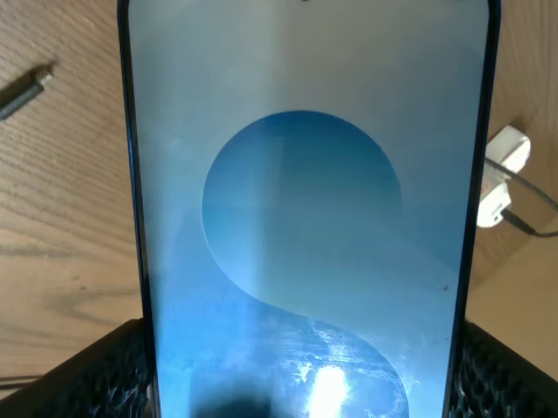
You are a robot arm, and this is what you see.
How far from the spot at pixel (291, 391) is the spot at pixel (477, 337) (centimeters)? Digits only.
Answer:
4.7
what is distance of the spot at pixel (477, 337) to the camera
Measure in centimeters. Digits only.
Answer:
8.0
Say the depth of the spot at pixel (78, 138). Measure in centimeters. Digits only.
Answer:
20.7
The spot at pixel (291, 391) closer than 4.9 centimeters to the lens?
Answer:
no
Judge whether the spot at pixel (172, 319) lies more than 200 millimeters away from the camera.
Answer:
no
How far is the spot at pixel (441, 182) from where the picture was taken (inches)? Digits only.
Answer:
3.0
